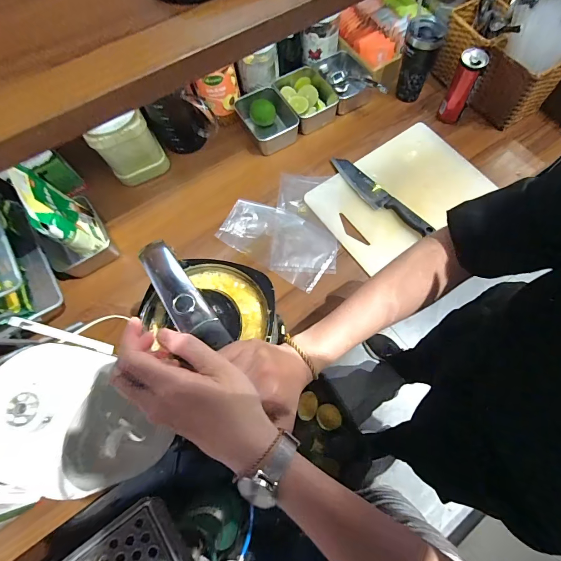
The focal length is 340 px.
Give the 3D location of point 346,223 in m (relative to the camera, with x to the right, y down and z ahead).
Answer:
(0.141, -0.118, 0.683)

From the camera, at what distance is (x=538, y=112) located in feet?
2.347

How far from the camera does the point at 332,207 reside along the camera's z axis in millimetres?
695

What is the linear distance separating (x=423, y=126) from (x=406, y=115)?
5.6 cm

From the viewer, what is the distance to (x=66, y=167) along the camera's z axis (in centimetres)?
71.4

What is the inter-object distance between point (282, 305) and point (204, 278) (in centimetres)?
21.3

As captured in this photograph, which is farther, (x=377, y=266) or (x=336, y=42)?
(x=336, y=42)

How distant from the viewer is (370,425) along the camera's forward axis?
1268 millimetres

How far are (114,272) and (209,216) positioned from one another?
0.216m

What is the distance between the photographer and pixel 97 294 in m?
0.697

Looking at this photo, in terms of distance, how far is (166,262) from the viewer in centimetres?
39.2

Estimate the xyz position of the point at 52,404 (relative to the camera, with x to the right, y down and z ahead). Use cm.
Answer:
(-29.0, 15.9, 47.7)

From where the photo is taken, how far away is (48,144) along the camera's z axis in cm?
41.8

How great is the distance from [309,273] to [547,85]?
67.4 cm

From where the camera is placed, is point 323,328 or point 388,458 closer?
point 323,328

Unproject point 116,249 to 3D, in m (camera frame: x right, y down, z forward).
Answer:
(-0.318, -0.062, 0.704)

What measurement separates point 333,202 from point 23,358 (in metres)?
0.568

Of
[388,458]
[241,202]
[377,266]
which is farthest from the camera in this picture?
[388,458]

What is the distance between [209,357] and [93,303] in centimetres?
48.7

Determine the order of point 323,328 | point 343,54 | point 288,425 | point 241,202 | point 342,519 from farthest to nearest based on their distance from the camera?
point 343,54 > point 241,202 > point 323,328 > point 288,425 > point 342,519

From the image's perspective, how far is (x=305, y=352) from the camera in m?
0.361

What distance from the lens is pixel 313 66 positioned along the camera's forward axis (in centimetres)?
80.4

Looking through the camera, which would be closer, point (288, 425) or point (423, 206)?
point (288, 425)
